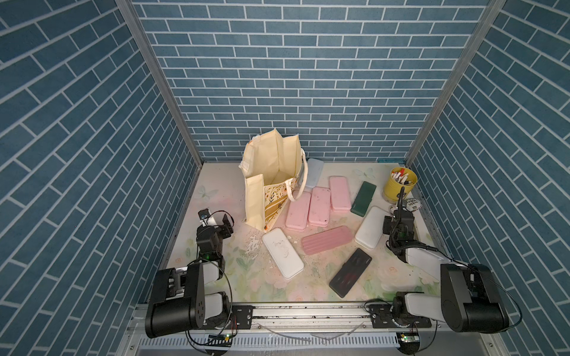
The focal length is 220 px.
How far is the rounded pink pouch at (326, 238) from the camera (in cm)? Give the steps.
Edges: (302, 247), (351, 230)
Actual size: about 22.9 cm
Size in the image = sqrt((351 - 302)^2 + (247 - 230)^2) = 52 px
Depth = focal length * actual size / size in the image = 220 * 22.9 / 52 = 96.9 cm
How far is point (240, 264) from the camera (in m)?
0.873
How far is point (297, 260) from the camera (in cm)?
86.1
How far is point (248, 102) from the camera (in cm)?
99.3
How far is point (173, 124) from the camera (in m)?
1.019
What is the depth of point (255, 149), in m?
0.932
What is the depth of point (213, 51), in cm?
82.7
